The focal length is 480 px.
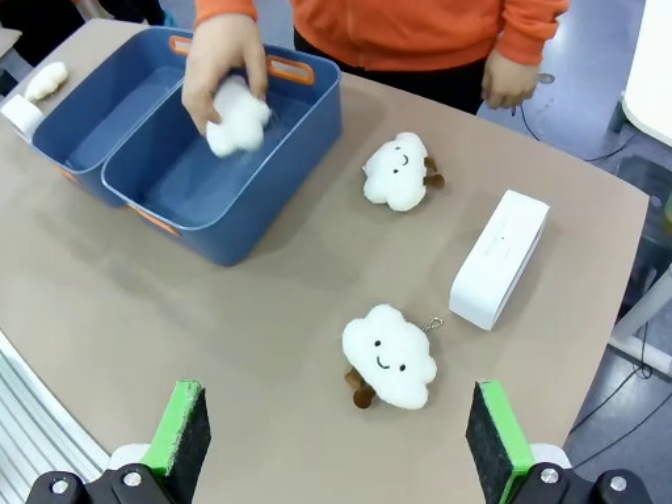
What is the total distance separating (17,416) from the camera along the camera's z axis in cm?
63.7

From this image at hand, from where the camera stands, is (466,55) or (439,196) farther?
(466,55)

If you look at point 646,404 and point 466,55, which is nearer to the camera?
point 466,55

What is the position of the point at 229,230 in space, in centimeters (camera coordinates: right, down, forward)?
(-11.0, -2.3, 48.1)

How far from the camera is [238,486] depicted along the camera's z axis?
0.416 m

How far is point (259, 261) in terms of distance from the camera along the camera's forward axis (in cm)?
54.0

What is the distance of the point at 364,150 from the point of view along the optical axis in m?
0.604

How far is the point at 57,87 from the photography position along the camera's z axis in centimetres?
80.2

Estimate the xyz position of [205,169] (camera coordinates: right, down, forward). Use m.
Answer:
(-0.177, -0.112, 0.623)

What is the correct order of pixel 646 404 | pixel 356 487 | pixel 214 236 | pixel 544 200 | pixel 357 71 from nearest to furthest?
1. pixel 356 487
2. pixel 214 236
3. pixel 544 200
4. pixel 357 71
5. pixel 646 404

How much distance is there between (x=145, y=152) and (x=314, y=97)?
0.238 metres

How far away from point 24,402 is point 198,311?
16.96 inches

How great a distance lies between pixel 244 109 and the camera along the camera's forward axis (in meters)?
0.473

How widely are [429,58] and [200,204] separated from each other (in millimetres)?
412

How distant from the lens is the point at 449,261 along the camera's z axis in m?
0.509

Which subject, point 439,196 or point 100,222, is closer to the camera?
point 439,196

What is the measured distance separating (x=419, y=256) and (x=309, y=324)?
0.465 feet

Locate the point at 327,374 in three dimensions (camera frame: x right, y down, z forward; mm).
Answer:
(-8, 123, 465)

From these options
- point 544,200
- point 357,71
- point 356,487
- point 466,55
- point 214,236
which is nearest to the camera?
point 356,487

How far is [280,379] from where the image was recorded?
468mm

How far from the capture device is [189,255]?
559 mm

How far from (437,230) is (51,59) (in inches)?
37.10

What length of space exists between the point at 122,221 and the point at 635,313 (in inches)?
49.25
